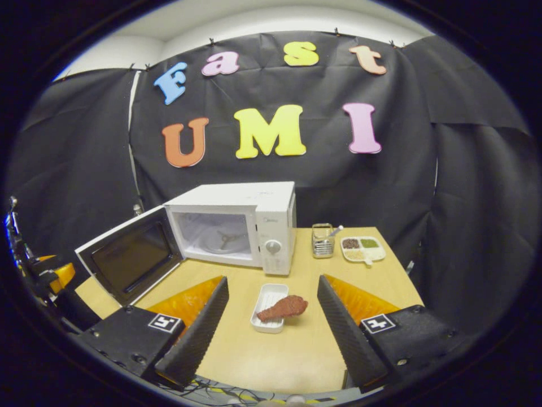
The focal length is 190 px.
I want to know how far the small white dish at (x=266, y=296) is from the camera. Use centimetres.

I'd estimate 41.3 centimetres.

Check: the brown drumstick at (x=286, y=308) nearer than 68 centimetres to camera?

Yes.

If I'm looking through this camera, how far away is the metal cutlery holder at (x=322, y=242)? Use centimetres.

Approximately 60.0 centimetres.

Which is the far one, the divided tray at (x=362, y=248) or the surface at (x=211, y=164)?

The surface at (x=211, y=164) sits farther back.

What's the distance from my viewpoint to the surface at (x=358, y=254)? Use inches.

21.7 inches.

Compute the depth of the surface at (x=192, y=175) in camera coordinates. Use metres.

0.957 metres, roughly.

